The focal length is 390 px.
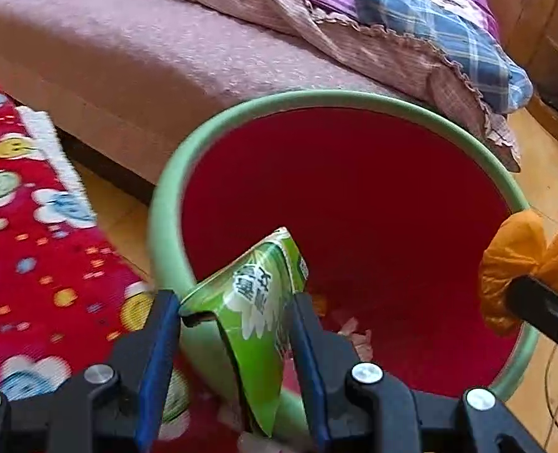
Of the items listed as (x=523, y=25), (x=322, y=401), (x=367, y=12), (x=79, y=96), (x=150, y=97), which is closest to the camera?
(x=322, y=401)

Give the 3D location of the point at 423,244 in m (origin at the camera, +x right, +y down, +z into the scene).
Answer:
(0.126, 0.017, 0.317)

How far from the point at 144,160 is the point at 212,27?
11.31 inches

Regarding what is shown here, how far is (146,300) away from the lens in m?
0.17

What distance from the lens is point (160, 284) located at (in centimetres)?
15.5

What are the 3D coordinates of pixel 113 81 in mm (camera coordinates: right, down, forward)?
(-298, -264, 617)

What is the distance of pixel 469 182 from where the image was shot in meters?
0.27

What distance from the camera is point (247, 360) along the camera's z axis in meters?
0.10

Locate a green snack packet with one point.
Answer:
[259, 322]

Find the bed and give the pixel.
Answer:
(150,60)

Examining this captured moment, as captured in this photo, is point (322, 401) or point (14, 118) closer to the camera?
point (322, 401)

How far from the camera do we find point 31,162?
208 mm

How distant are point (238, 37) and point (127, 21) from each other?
0.23m

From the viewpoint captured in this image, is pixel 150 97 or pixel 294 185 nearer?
pixel 294 185

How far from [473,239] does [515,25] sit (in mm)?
2461

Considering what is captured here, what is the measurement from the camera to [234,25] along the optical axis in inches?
24.62

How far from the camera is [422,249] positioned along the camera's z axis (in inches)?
12.56

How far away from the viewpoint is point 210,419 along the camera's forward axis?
13.8 centimetres

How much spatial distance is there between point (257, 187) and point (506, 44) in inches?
99.27

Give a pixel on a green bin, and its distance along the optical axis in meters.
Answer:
[169,222], 0.169 meters
